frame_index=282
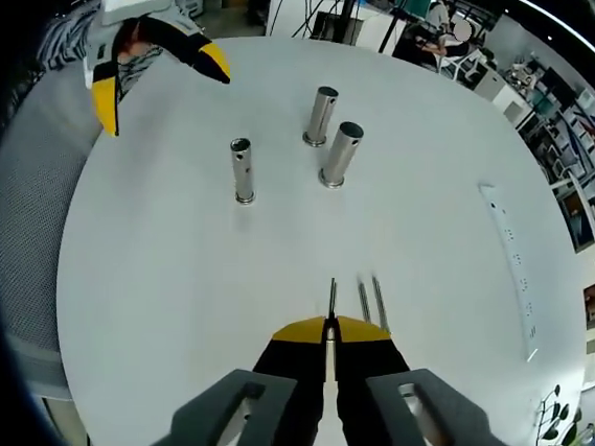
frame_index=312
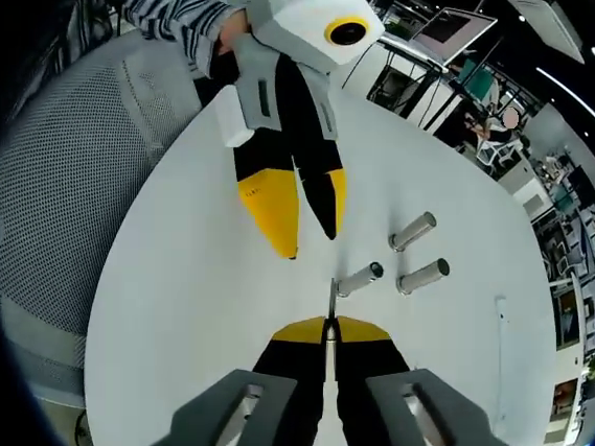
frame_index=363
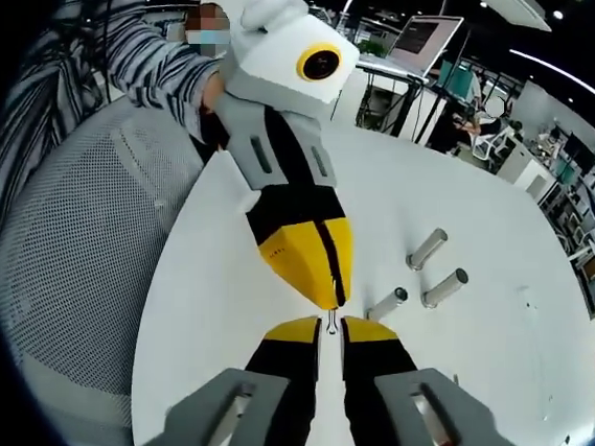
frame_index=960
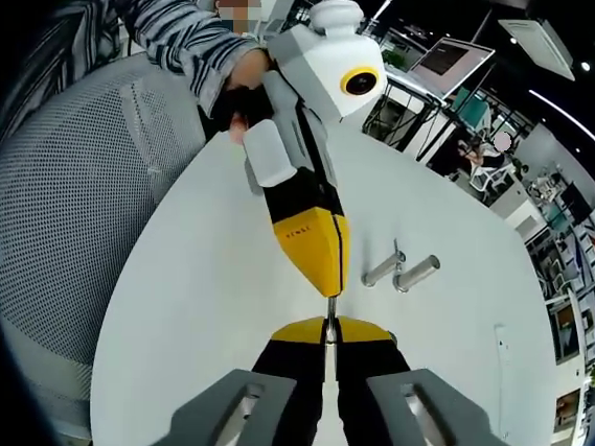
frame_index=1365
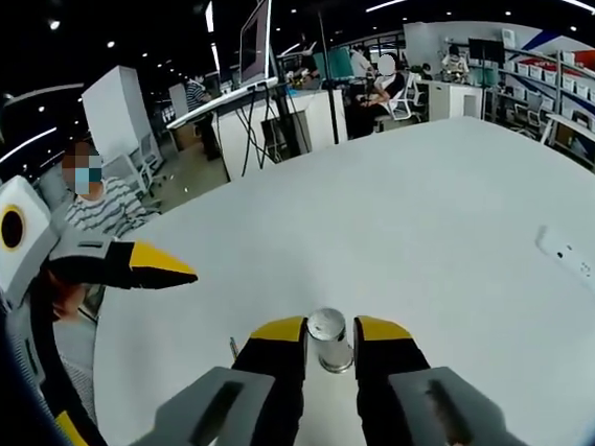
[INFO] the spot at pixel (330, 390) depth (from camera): 121 mm.
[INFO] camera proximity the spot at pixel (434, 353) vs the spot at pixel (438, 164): The spot at pixel (434, 353).
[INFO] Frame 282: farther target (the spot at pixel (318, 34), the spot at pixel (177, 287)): The spot at pixel (318, 34).
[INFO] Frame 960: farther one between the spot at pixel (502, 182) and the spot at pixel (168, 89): The spot at pixel (502, 182).
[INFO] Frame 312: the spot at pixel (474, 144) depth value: 1660 mm.
